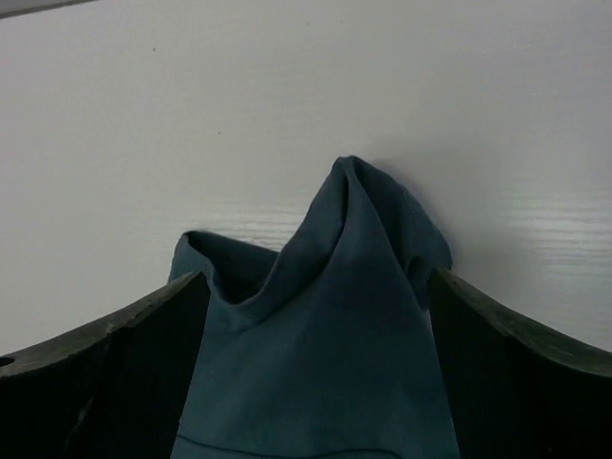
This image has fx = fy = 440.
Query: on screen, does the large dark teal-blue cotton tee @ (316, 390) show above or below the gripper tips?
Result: below
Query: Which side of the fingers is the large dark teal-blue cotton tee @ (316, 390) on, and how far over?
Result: left 0.3 centimetres
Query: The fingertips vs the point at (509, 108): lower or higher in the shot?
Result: lower
